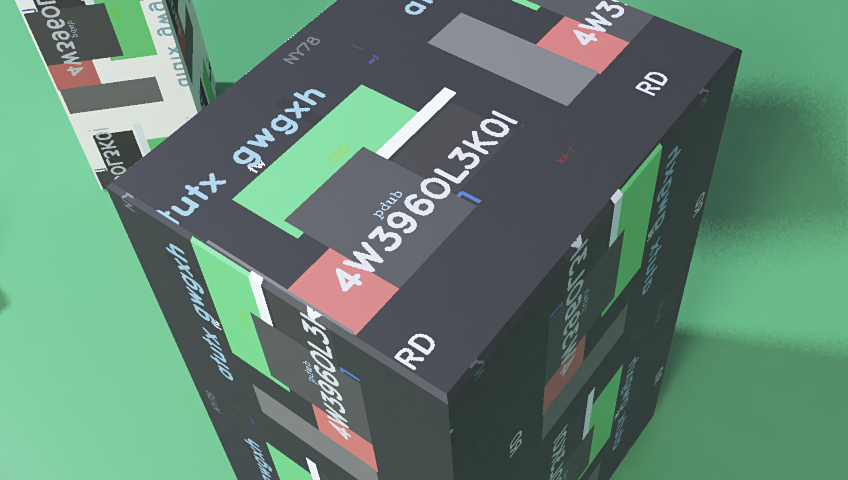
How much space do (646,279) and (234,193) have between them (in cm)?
7.8

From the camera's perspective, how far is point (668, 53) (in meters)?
0.166

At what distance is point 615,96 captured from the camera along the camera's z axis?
160 millimetres

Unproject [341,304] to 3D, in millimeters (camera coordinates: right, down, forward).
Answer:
(-11, 9, 137)

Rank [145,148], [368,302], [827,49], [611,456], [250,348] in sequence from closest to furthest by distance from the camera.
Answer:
[368,302]
[250,348]
[611,456]
[145,148]
[827,49]

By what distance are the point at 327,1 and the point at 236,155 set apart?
23.6cm

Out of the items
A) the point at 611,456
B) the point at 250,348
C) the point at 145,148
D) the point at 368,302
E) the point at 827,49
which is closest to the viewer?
the point at 368,302

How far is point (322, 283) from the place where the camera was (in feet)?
0.458

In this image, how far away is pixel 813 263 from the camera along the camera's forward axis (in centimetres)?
28.9

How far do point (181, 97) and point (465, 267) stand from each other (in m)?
0.183

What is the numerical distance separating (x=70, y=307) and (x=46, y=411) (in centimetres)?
3.5

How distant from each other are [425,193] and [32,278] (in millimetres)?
194

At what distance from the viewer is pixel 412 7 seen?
17.7cm

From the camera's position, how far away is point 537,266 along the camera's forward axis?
139 millimetres

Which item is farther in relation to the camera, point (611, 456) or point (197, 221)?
point (611, 456)

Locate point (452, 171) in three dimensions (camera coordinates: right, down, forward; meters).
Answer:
(0.004, -0.010, 0.152)

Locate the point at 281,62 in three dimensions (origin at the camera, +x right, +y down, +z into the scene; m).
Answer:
(-0.024, -0.030, 0.170)

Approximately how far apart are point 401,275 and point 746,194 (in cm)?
19.7

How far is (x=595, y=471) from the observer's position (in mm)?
230

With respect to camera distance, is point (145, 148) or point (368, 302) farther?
point (145, 148)

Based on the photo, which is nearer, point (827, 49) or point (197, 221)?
point (197, 221)

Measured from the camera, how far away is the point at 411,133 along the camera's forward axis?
0.516 ft

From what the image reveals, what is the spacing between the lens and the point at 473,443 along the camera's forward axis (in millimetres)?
144
